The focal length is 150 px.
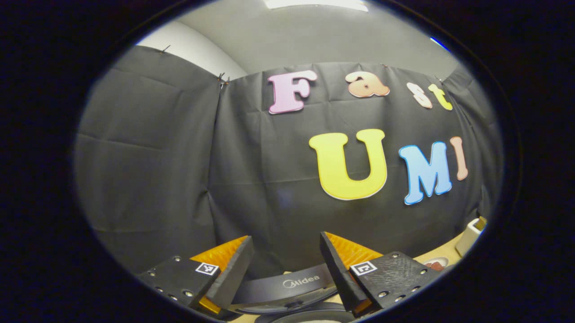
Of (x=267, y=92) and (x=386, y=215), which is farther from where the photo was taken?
(x=267, y=92)

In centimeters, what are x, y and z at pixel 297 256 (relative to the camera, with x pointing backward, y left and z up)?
(-55.1, -5.3, -51.9)

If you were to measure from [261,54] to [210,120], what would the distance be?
250.1cm

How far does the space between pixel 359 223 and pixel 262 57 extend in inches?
130.02

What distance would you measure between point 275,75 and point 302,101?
1.251ft

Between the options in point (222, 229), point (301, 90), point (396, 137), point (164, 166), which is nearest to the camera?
point (164, 166)

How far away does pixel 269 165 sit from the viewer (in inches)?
27.08

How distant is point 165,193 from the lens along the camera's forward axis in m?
0.456

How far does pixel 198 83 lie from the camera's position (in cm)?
71.5

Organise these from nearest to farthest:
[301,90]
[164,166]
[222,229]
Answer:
1. [164,166]
2. [222,229]
3. [301,90]

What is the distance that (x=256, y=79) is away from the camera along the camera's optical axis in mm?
886

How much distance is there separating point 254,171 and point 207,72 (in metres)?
1.002

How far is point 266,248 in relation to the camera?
0.594 m

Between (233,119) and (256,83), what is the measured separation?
354 mm

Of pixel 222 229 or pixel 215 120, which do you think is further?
pixel 215 120

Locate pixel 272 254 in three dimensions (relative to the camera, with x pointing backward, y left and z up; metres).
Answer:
(-0.583, 0.074, -0.530)

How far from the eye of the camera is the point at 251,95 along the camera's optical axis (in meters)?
0.835

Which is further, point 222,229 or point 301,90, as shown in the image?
point 301,90

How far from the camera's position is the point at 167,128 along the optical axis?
1.695 ft

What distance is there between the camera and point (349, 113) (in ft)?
2.155

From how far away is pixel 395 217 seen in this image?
1.534ft

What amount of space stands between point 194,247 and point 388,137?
1148mm

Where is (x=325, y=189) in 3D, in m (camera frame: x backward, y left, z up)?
(-0.589, -0.167, -0.132)
